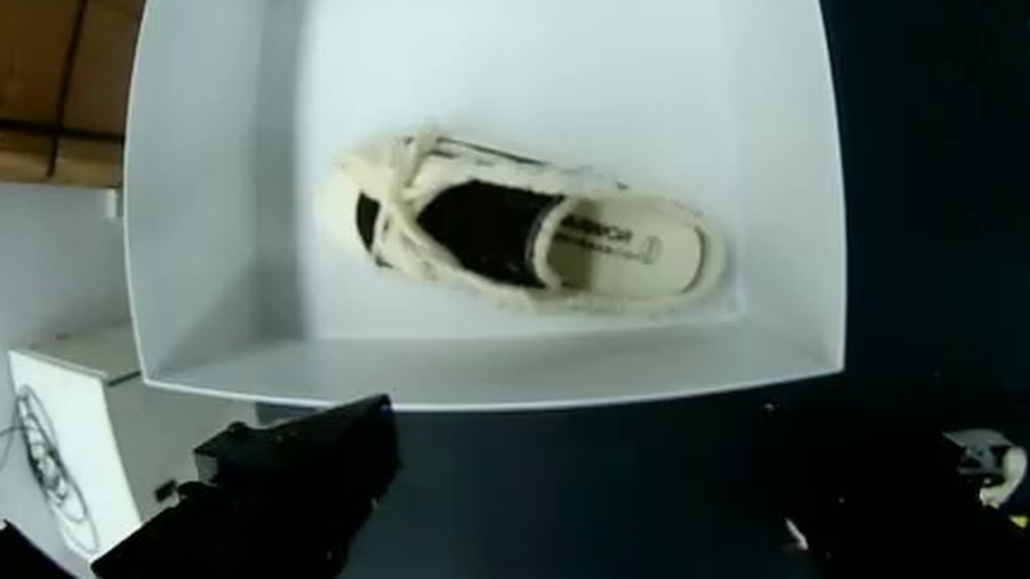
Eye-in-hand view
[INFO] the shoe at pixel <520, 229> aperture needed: 8 cm
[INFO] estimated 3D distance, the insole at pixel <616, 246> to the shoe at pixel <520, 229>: 7 cm
